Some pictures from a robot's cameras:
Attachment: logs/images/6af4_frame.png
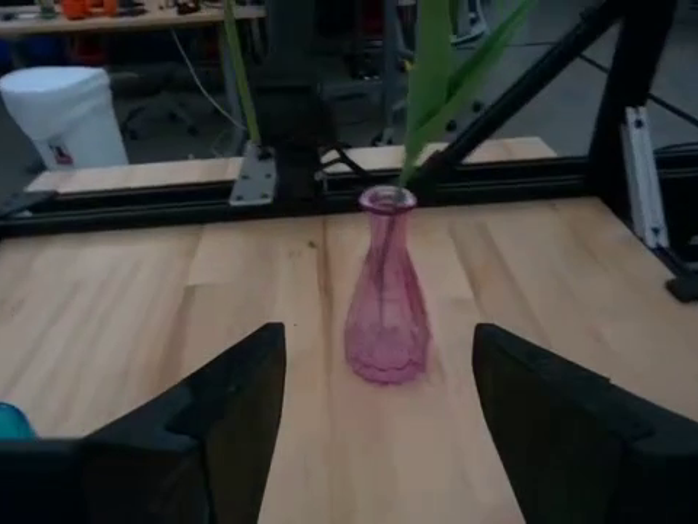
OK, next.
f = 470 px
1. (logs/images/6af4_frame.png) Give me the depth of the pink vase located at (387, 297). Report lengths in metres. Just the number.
0.32
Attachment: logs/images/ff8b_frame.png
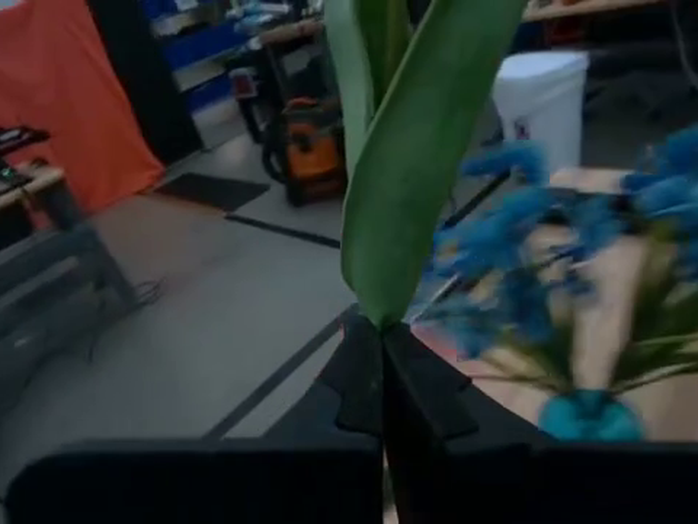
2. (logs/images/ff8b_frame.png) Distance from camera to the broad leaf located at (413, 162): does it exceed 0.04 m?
yes
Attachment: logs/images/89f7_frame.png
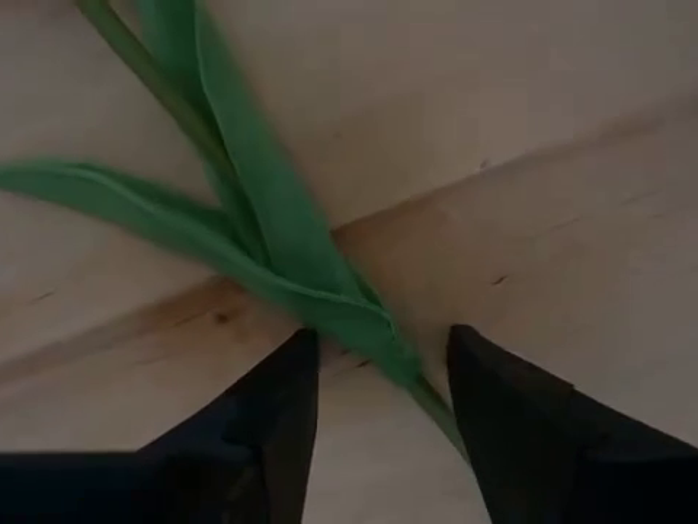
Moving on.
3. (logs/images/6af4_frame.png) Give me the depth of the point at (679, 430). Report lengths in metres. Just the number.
0.06
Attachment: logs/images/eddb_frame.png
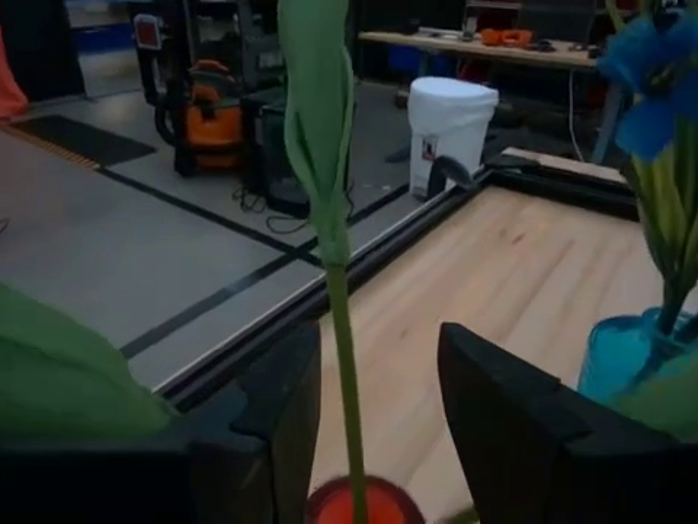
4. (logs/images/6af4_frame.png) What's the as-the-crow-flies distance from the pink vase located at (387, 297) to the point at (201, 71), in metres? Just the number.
2.97
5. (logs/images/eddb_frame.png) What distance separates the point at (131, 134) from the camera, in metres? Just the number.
3.47
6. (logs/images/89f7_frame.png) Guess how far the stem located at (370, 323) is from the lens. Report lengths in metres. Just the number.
0.10
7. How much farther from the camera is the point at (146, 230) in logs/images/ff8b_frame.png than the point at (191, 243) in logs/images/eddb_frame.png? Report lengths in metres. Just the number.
1.41
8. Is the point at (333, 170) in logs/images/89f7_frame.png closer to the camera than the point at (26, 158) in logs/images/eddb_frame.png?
yes
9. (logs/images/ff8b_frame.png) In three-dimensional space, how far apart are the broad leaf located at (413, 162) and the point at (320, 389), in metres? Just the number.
0.05
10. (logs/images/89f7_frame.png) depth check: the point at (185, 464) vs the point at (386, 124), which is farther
point at (386, 124)
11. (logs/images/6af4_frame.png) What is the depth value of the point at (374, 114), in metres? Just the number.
2.88
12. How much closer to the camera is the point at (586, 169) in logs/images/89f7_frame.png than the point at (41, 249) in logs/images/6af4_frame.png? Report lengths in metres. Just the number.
0.43
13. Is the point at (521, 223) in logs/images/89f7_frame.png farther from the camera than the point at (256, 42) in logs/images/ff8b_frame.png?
no
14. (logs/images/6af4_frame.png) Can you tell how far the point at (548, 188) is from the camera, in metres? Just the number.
0.56
